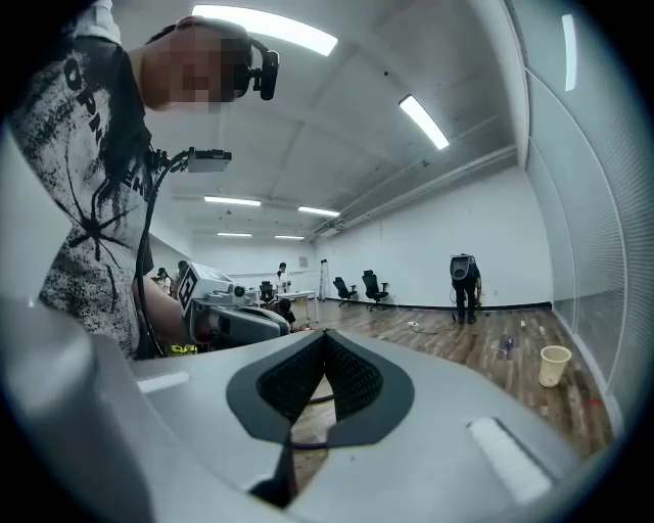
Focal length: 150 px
Figure out whether the spot at x=232, y=126 or the spot at x=409, y=281 is nearer the camera. -> It looks like the spot at x=232, y=126 is nearer.
How far off is the spot at x=432, y=225 from whoever took this picture in feet? -> It's roughly 10.5 ft from the lens.
closer one? the spot at x=364, y=273 / the spot at x=389, y=341 -> Should be the spot at x=389, y=341.
Which of the spot at x=251, y=164 or the spot at x=345, y=201 is the shorter distance from the camera? -> That would be the spot at x=251, y=164.
How far do you reckon the spot at x=409, y=281 is from the spot at x=389, y=341 in feet? -> Looks like 7.2 ft.
What is the direct line distance between the spot at x=232, y=126 and the spot at x=251, y=164 in feet? -> Around 3.4 ft, point to point.
